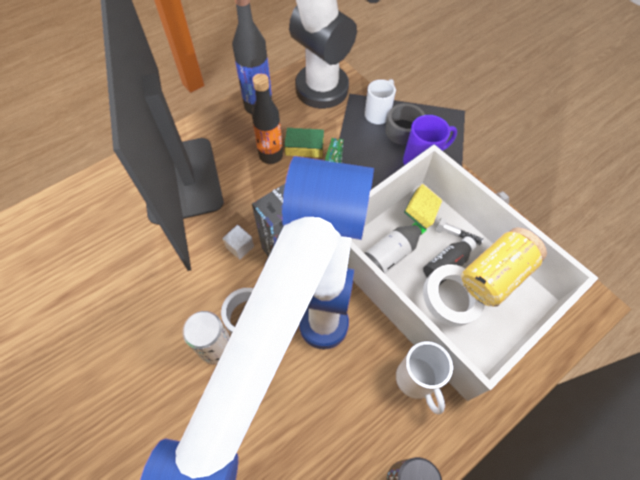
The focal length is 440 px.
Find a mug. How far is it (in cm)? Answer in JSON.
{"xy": [428, 133], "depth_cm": 103.4}
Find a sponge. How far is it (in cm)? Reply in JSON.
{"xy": [304, 142], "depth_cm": 104.7}
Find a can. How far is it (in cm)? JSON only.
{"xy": [206, 336], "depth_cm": 73.4}
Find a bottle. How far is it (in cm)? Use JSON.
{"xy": [451, 256], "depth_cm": 88.6}
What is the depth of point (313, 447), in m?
0.767
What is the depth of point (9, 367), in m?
0.827
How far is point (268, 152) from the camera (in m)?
1.020
